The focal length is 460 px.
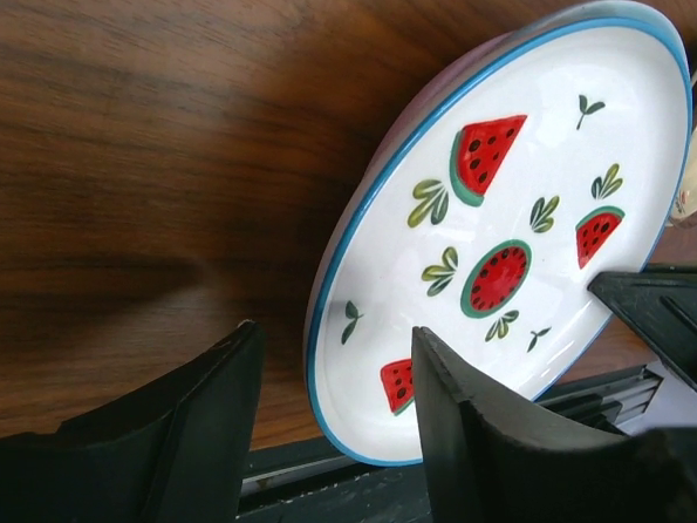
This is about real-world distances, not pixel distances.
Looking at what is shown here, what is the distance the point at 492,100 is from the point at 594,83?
0.06m

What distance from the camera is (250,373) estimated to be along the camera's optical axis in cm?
12.7

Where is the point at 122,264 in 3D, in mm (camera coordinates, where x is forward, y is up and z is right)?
(145, -1, -71)

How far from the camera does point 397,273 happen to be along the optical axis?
161 millimetres

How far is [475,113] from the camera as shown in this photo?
140 millimetres

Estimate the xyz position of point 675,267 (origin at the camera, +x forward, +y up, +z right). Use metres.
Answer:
(0.246, -0.004, 0.182)

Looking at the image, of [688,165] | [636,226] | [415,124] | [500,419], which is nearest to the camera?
[500,419]

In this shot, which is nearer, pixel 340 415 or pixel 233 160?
pixel 233 160

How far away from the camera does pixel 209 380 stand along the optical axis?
0.312 ft

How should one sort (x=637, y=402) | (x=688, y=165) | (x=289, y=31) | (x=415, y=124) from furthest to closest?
1. (x=637, y=402)
2. (x=688, y=165)
3. (x=289, y=31)
4. (x=415, y=124)

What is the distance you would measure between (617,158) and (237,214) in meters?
0.17

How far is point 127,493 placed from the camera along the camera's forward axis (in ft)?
0.20

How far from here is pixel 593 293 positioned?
0.816ft

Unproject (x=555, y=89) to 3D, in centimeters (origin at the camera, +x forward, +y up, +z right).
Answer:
(15.6, 6.0, 7.2)

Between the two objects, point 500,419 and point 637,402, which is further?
point 637,402

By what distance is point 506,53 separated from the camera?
0.392ft

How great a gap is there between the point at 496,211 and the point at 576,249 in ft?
0.26

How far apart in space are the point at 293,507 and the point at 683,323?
235mm

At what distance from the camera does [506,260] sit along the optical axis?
7.88 inches

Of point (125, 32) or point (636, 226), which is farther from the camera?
point (636, 226)

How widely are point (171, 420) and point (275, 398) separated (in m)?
0.14

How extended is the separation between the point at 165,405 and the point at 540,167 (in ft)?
0.52

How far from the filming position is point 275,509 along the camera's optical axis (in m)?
0.24
